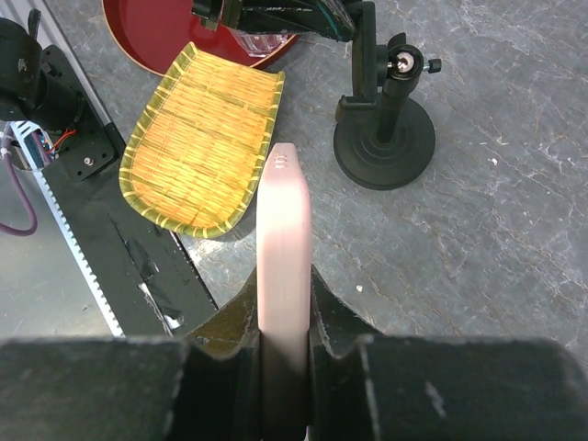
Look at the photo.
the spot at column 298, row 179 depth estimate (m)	0.086
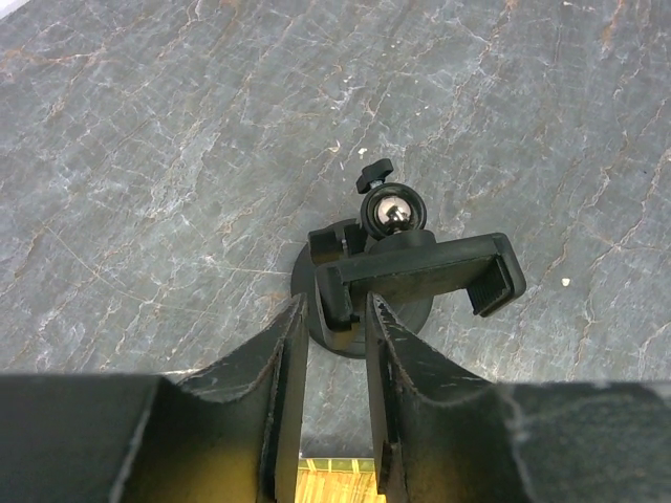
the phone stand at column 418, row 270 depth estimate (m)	0.142
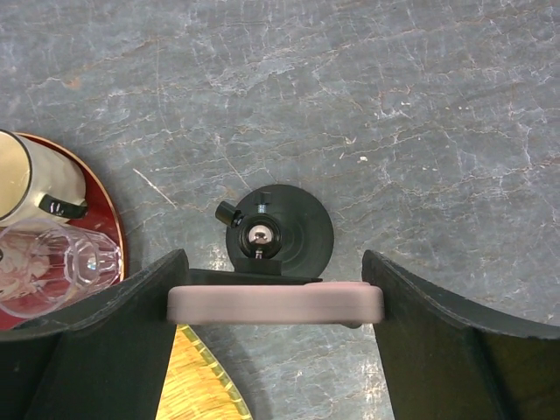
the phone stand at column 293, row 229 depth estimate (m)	0.349
